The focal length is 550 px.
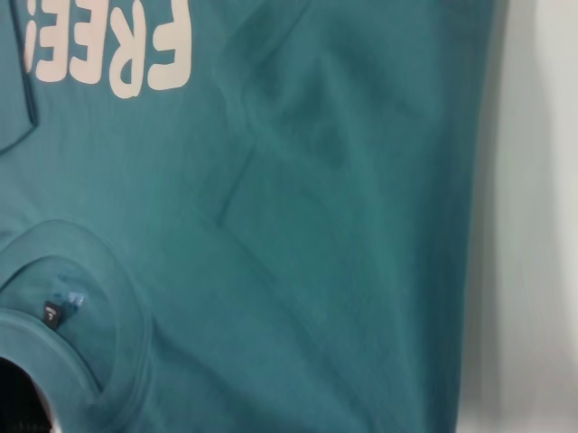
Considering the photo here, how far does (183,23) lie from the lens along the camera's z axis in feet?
0.89

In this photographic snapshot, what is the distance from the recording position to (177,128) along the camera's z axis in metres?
0.28

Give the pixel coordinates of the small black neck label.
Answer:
[51, 313]
